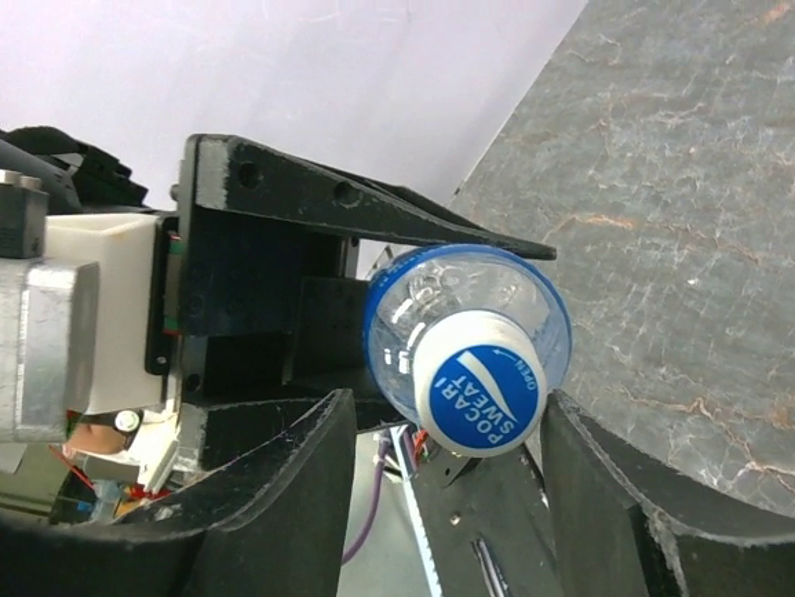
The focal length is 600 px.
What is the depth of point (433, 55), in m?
0.680
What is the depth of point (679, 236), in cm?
39.0
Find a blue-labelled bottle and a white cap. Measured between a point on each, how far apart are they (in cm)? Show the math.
Blue-labelled bottle: at (467, 323), depth ≈ 13.5 cm
White cap: at (480, 379), depth ≈ 12.9 cm
Difference across the image ≈ 1.3 cm
Depth difference = 13.5 − 12.9 = 0.6 cm
Distance = √(difference across the image² + depth difference²) = √(1.3² + 0.6²) = 1.4 cm
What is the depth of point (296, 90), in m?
0.660
